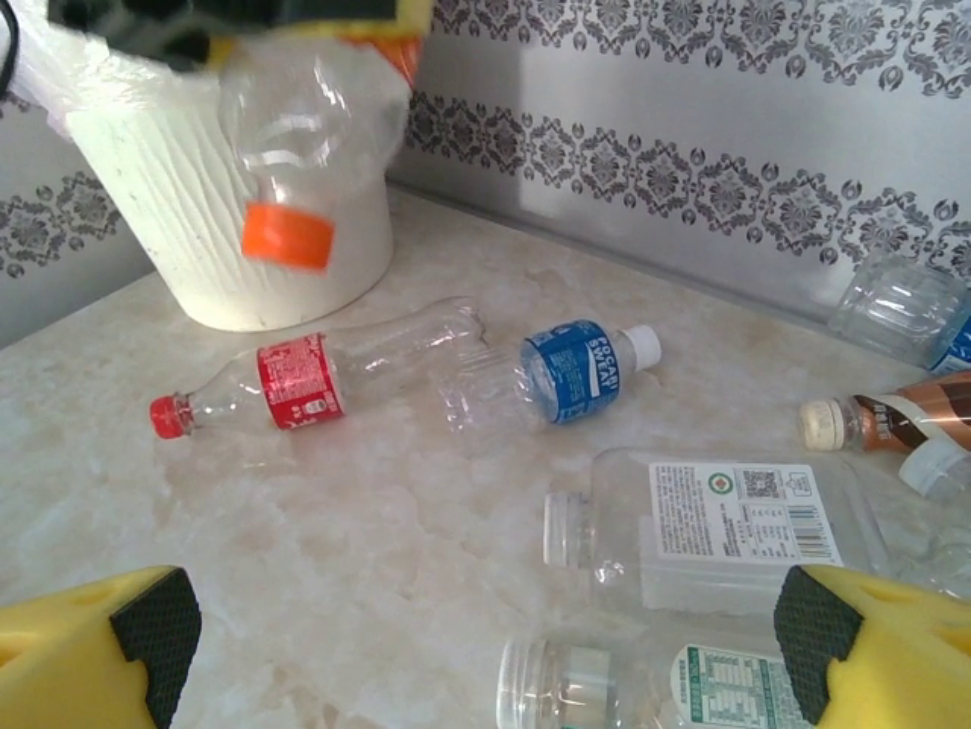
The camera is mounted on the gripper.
<question>Relative to the gripper, how far over to the left or right is the blue-labelled bottle at pixel (568, 372)?</question>
<answer>About 2.1 in right.</answer>
<question>How far into the scene is the red-labelled bottle at pixel (296, 380), counting from the camera?</question>
<answer>Its depth is about 15.9 in.</answer>
<question>If we only count the gripper's forward direction, how far is the blue-labelled bottle at pixel (568, 372) from the fingertips?</question>
<answer>10.8 in along the approach axis.</answer>
<question>Left or right: where is the red-labelled bottle at pixel (296, 380) relative to the jaws?</question>
<answer>Left.</answer>
